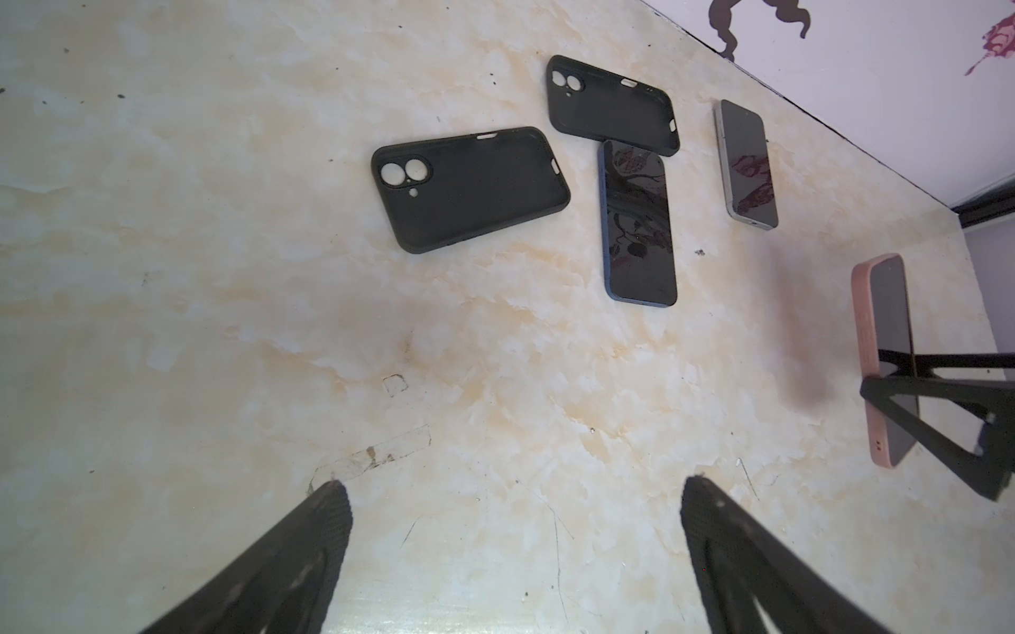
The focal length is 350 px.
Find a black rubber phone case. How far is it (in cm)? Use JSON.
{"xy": [491, 183], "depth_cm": 28.0}
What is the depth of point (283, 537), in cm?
7.2
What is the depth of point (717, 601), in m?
0.08
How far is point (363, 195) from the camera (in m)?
0.24
